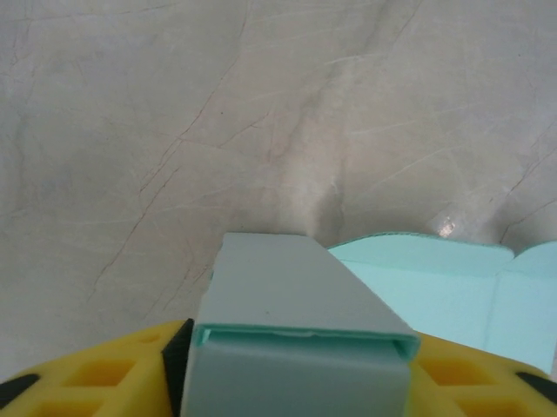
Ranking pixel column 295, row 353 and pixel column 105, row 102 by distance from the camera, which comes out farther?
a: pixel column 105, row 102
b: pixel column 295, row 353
a: pixel column 105, row 102
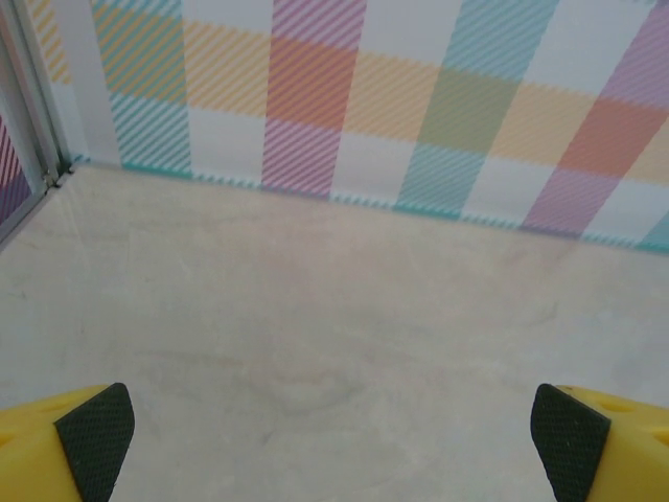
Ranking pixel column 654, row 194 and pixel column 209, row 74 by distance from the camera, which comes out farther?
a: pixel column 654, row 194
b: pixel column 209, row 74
a: pixel column 654, row 194
